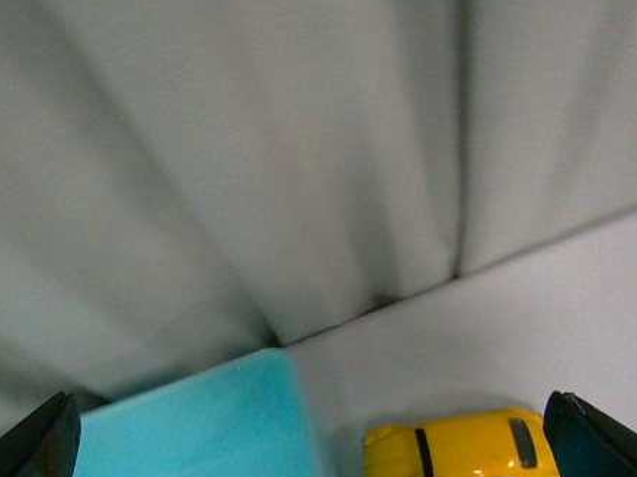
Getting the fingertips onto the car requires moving 110 millimetres right, 155 millimetres down and 129 millimetres forward.
